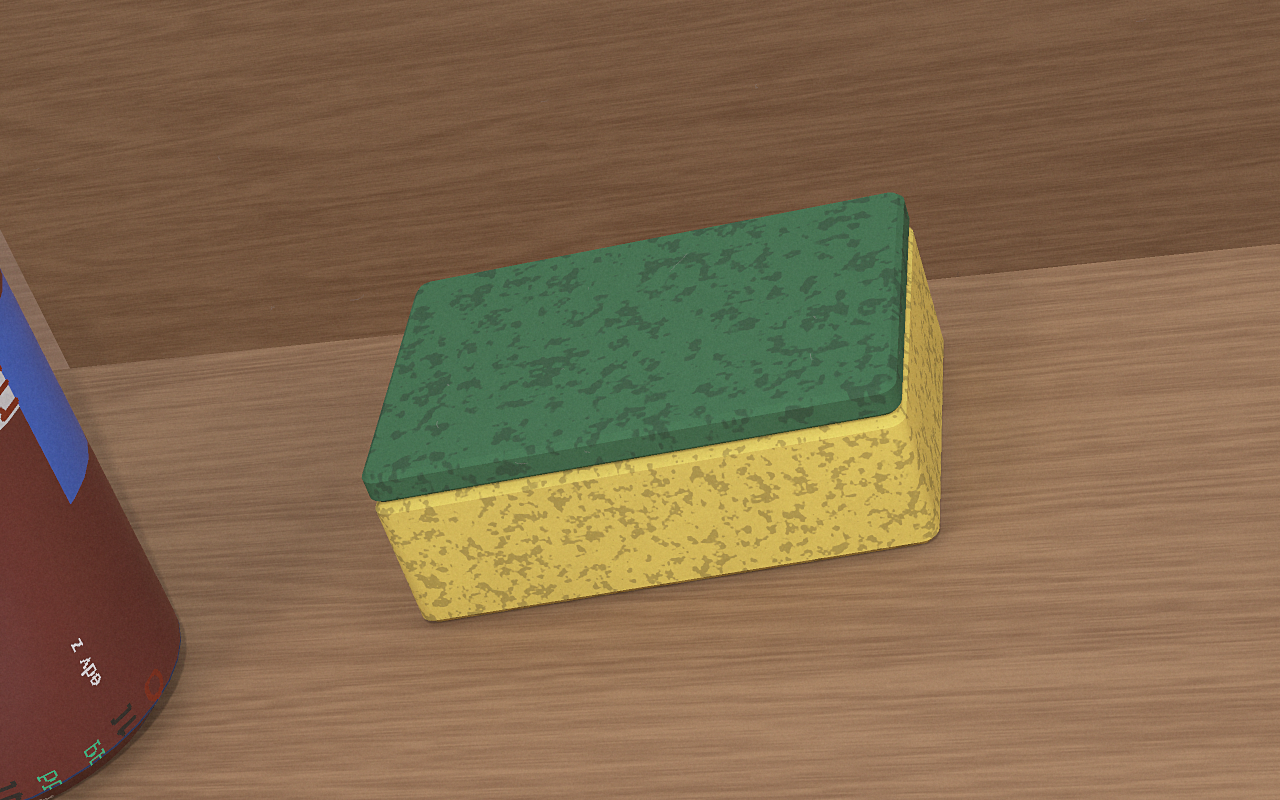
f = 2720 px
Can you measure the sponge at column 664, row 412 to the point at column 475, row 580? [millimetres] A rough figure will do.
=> 49 mm.
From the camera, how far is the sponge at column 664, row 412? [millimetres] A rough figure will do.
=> 454 mm.
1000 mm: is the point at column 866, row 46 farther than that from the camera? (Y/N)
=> N.
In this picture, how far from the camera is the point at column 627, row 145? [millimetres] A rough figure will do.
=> 841 mm.
